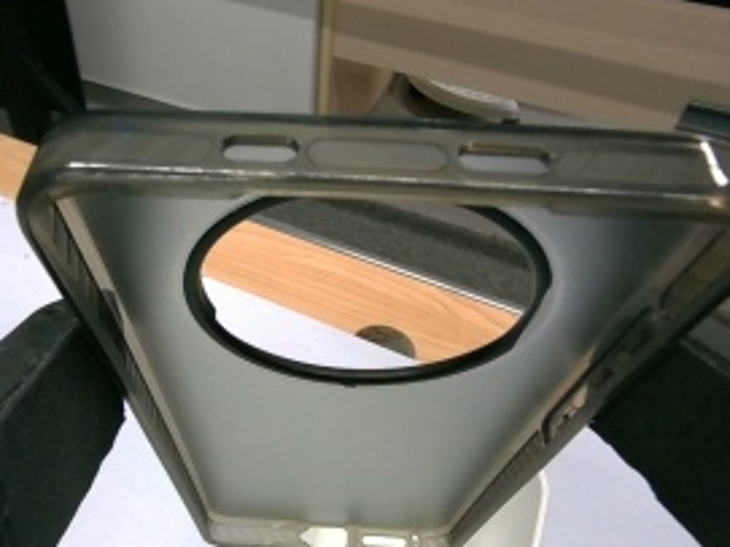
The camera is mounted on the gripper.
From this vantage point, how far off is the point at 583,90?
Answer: Around 51.3 inches.
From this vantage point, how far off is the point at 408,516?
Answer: Around 5.8 inches.
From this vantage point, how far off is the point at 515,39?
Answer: Around 50.8 inches.
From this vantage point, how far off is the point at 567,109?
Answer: Around 52.8 inches.
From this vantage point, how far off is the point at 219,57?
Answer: Around 60.6 inches.
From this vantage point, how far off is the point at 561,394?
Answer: Around 3.3 inches.
